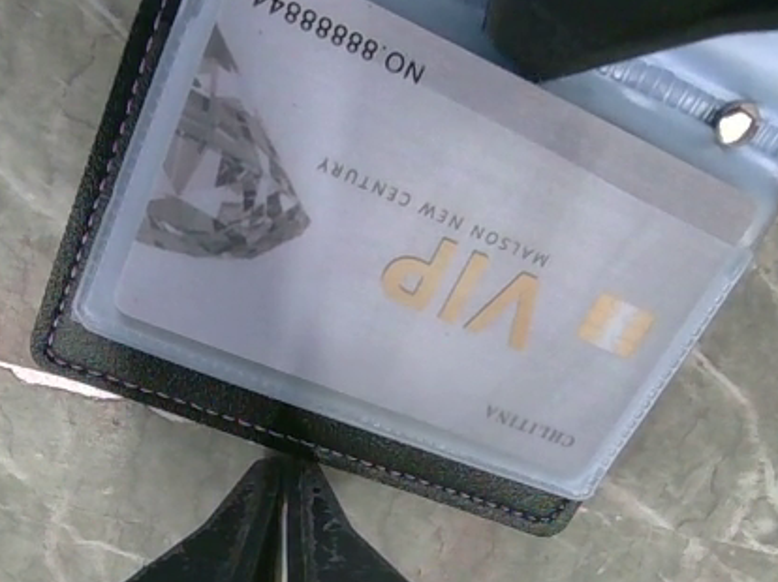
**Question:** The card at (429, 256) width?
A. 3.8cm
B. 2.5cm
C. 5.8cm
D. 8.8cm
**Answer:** C

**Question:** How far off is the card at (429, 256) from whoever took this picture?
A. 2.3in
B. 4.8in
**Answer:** B

